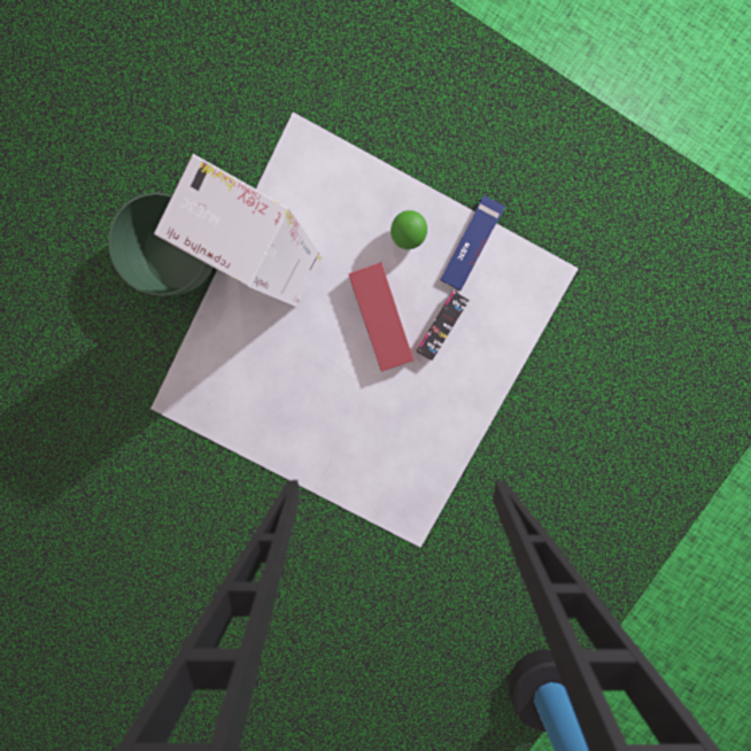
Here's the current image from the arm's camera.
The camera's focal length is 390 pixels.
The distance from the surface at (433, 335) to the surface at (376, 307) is 7.0 centimetres.
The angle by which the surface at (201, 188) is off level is 0°.
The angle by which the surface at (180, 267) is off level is 0°.
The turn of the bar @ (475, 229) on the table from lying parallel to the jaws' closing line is 63°.
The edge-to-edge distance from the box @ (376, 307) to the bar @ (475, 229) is 5.6 centimetres.
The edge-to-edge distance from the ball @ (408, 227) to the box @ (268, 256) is 7.7 centimetres.
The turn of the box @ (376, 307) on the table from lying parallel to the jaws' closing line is 71°.
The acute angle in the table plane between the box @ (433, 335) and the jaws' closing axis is 60°.
